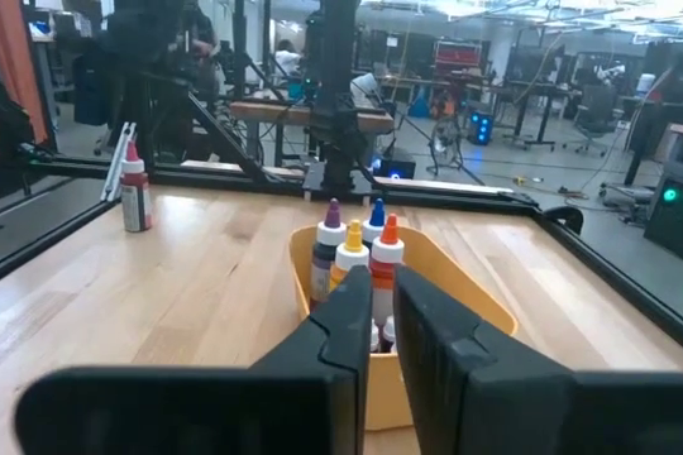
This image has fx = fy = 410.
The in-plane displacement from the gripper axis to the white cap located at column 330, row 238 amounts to 19 millimetres left and 82 millimetres down.
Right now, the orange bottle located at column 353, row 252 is 226 millimetres from the gripper tips.
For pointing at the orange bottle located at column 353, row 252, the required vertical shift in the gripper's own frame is down.
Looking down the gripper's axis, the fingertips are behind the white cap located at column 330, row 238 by 241 millimetres.
